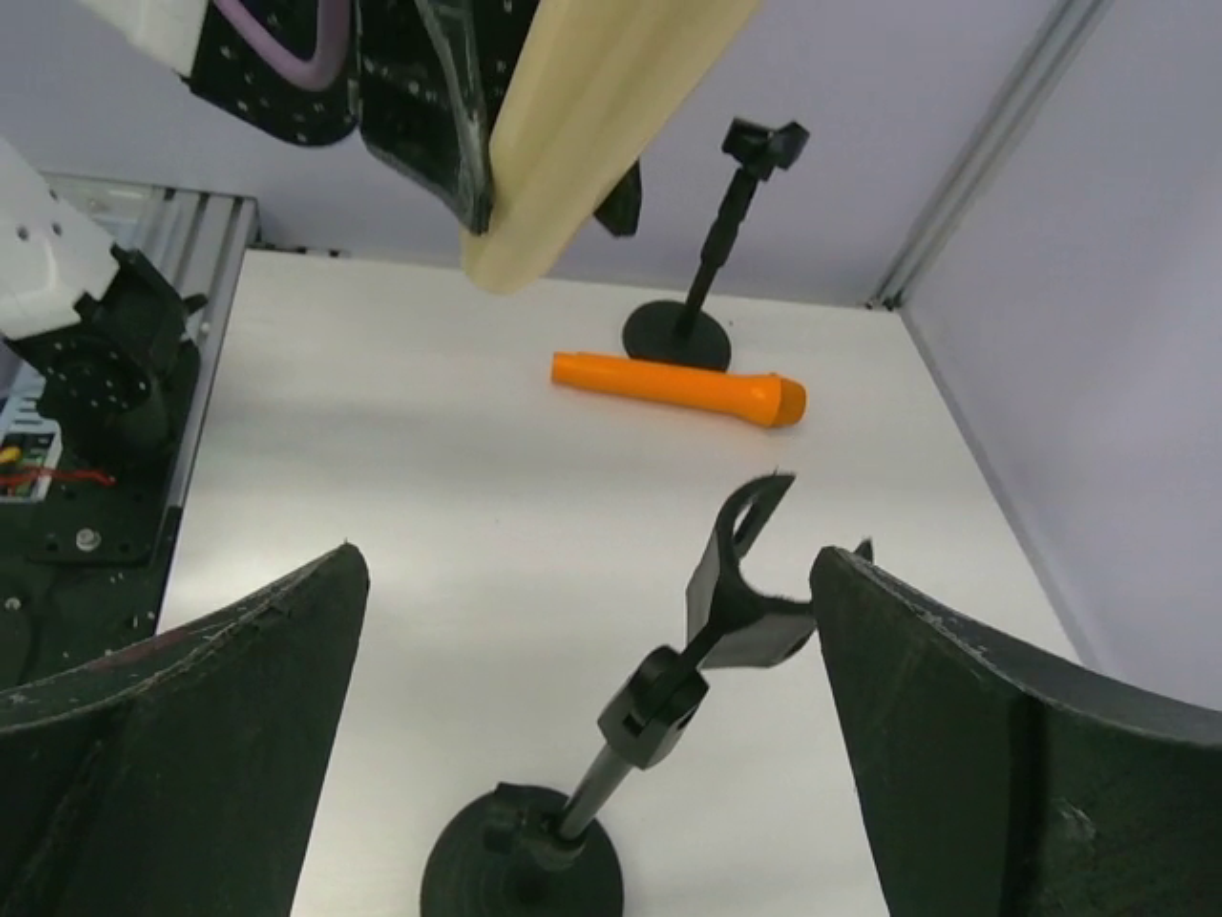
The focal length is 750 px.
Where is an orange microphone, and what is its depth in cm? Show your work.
Position in the image: (770, 400)
Endpoints: (553, 376), (805, 405)
Size in the image = sqrt((805 - 553)^2 + (405 - 376)^2) = 254 px
Actual size: about 23.0 cm
Distance = focal length * actual size / size in the image = 750 * 23.0 / 254 = 67.9 cm
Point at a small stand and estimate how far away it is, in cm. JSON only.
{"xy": [663, 333], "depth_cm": 72.9}
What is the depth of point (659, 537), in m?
0.600
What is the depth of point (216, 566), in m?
0.498
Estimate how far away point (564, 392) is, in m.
0.669
